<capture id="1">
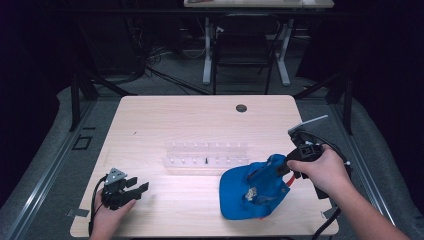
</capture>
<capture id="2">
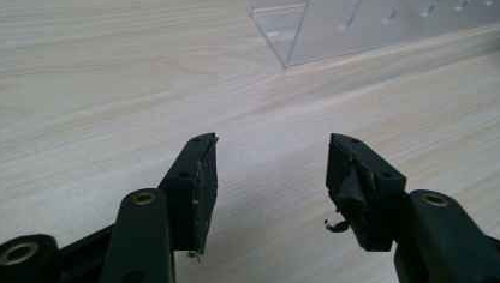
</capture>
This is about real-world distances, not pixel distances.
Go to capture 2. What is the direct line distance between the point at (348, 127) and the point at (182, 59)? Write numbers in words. Twelve centimetres.
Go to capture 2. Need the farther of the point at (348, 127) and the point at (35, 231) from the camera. The point at (348, 127).
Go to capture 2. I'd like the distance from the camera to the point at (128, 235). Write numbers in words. Six centimetres.
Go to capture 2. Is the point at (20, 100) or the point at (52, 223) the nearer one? The point at (52, 223).
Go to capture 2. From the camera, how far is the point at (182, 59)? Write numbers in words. Eighteen centimetres.
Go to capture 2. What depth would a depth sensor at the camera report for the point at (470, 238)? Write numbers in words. Five centimetres.
